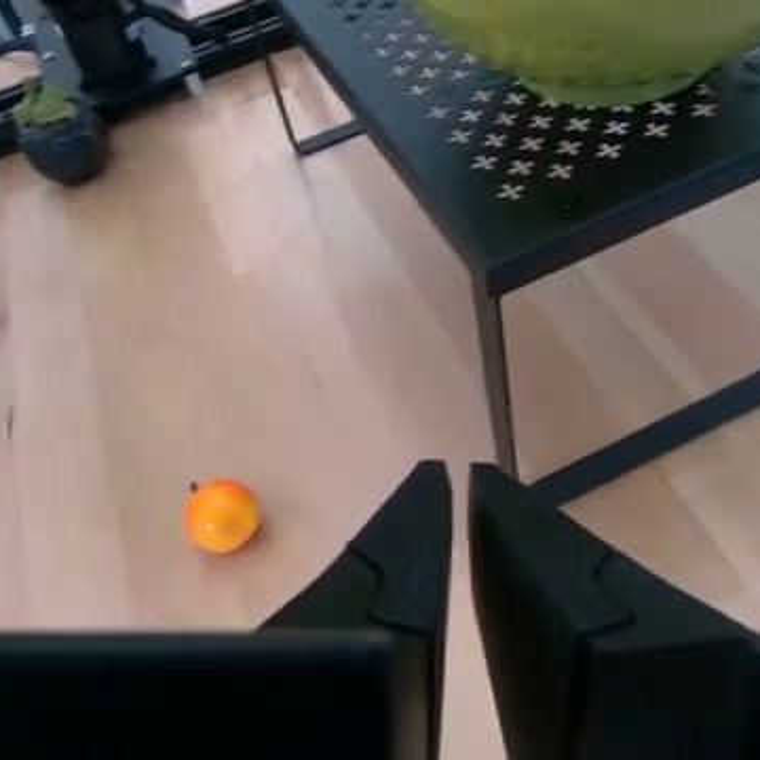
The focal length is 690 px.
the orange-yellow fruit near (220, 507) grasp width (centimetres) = 2.9
